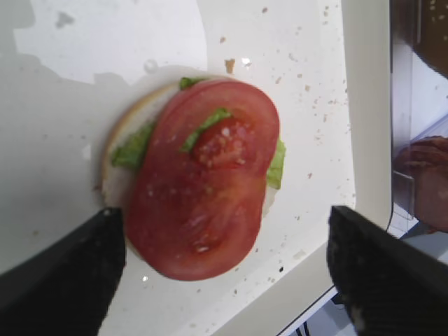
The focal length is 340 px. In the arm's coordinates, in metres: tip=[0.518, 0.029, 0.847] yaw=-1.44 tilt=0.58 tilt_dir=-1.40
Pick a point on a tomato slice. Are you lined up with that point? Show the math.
Tomato slice: at (206, 178)
Where the gripper would land: (191, 201)
Gap right in the image ≈ 0.008 m
Gap up in the image ≈ 0.008 m
Image right, in the arm's axes = (cos(yaw), sin(yaw)) = (cos(-1.44), sin(-1.44)) = (0.130, -0.991)
Image up, in the arm's axes = (-sin(yaw), cos(yaw)) = (0.991, 0.130)
Move = gap right · image right + gap up · image up = 0.008 · (0.130, -0.991) + 0.008 · (0.991, 0.130) = (0.009, -0.007) m
Target = tip + move = (0.518, 0.029) + (0.009, -0.007) = (0.527, 0.022) m
Distance to move = √(0.009² + (-0.007)²) = 0.011 m
Lined up (within 0.02 m)? 0.011 < 0.02, so yes
